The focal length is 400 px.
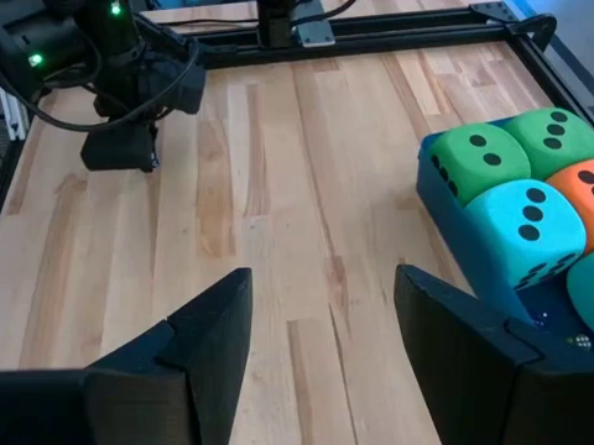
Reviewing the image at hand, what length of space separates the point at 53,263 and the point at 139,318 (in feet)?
0.403

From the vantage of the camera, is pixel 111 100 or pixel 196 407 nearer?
pixel 196 407

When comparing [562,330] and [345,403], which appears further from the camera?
[562,330]

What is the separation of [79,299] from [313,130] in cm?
34.1

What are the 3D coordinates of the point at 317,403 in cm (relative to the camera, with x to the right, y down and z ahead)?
(1.8, 15.7, 34.8)

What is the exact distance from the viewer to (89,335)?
38.4cm

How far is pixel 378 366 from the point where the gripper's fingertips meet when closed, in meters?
0.286

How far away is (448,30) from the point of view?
638 mm

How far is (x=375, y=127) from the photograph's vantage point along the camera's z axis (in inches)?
21.10

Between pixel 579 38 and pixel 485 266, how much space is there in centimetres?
235.2

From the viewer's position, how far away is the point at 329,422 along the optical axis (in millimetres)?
340

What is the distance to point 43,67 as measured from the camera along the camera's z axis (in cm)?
31.4

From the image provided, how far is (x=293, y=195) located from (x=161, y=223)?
0.155m

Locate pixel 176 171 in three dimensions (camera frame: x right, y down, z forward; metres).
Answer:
(-0.151, -0.064, 0.500)

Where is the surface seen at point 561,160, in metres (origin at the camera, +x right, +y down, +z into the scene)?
(0.259, -0.061, 0.392)

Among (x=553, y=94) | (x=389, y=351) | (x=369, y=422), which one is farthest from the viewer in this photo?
(x=553, y=94)

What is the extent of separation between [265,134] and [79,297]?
29.3 cm

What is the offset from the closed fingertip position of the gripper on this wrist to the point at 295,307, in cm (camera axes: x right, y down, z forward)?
(-1.2, 6.6, 28.9)

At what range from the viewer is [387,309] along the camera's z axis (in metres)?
0.395

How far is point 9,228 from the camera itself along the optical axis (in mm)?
456

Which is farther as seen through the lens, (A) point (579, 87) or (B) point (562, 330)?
(A) point (579, 87)

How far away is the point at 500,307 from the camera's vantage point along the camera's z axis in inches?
14.19

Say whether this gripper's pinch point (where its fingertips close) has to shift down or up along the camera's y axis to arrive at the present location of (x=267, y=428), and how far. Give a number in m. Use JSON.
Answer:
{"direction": "down", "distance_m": 0.155}

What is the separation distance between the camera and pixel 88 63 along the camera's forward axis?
36.0cm

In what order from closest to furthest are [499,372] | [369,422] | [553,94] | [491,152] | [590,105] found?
[499,372] → [369,422] → [491,152] → [553,94] → [590,105]

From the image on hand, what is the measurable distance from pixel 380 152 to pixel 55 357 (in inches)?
16.52

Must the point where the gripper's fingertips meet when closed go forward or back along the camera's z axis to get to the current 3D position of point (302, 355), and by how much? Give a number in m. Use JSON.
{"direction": "forward", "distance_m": 0.262}
